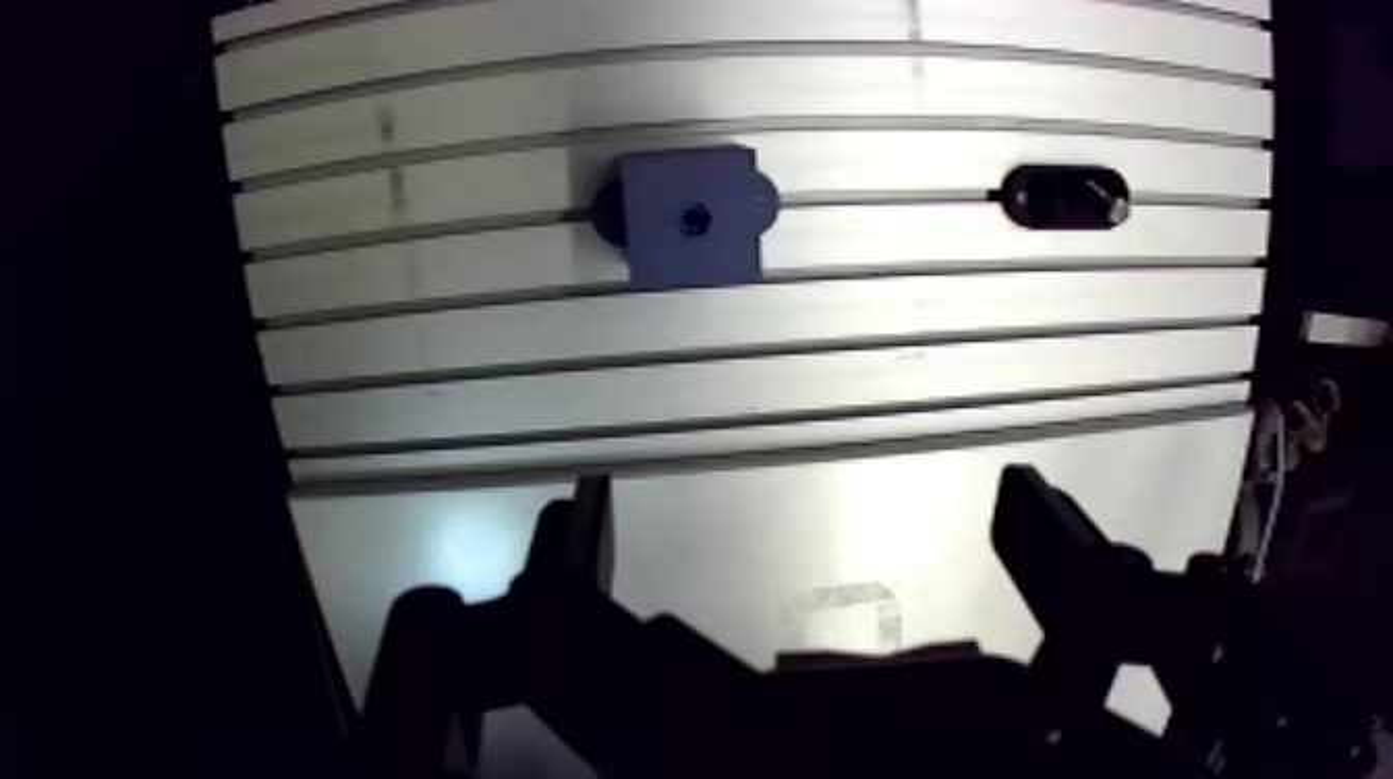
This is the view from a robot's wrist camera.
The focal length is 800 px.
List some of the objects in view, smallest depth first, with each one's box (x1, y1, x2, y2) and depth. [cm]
1. blue plastic block: [593, 145, 779, 290], 43.2 cm
2. black oval part: [1001, 164, 1130, 230], 48.9 cm

